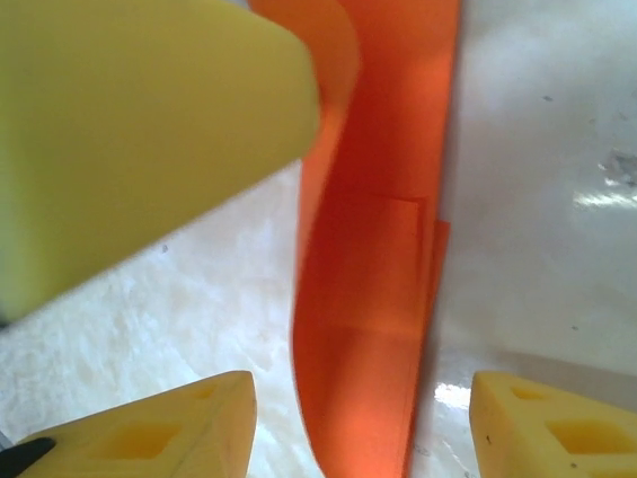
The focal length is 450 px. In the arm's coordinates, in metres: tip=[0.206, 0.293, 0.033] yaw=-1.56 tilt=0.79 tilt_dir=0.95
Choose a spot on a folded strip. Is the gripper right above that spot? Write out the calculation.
Folded strip: pixel (372, 288)
Going straight down, the gripper lands at: (424, 362)
Gap right in the image ≈ -0.015 m
Gap up in the image ≈ 0.017 m
Image right, in the arm's axes = (cos(yaw), sin(yaw)) = (cos(-1.56), sin(-1.56)) = (0.011, -1.000)
Image up, in the arm's axes = (-sin(yaw), cos(yaw)) = (1.000, 0.011)
Move = gap right × image right + gap up × image up = -0.015 × (0.011, -1.000) + 0.017 × (1.000, 0.011) = (0.017, 0.015) m
Target = tip + move = (0.206, 0.293) + (0.017, 0.015) = (0.223, 0.308) m
Length of the move = √(0.017² + 0.015²) = 0.023 m
Lined up (within 0.02 m)? 0.023 ≥ 0.02, so no
